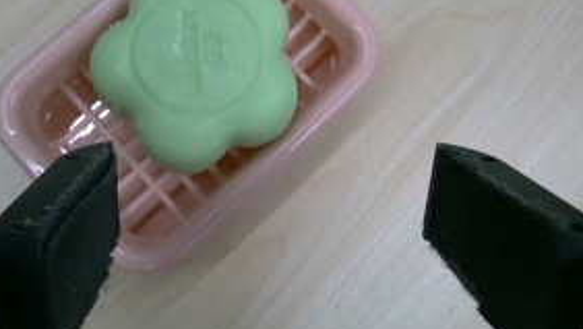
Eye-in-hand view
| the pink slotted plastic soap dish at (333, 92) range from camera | 15.7 centimetres. |
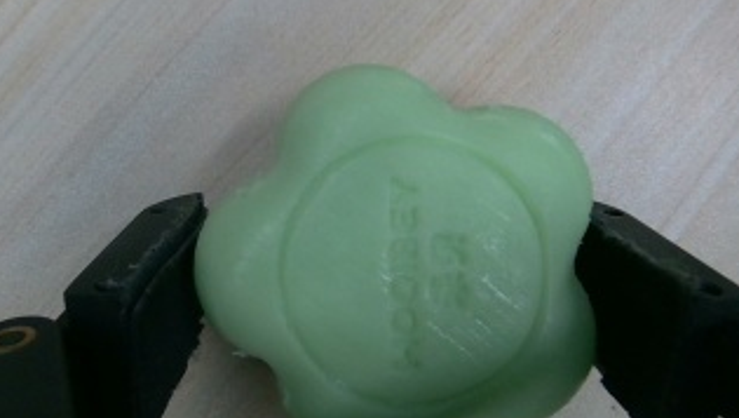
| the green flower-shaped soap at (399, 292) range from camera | 7.4 centimetres. |
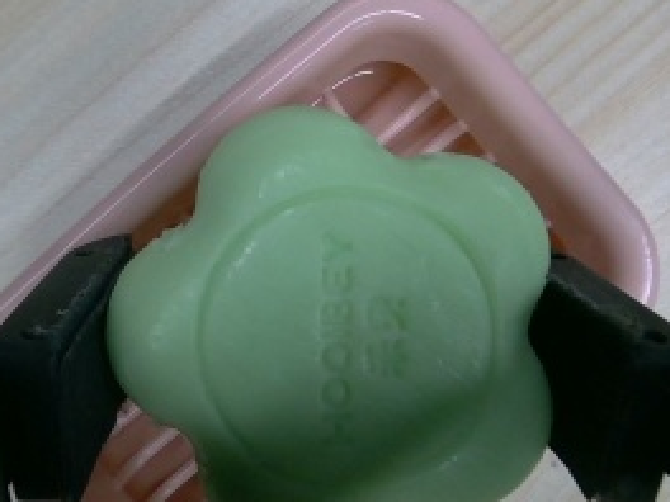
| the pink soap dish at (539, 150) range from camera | 11.2 centimetres. |
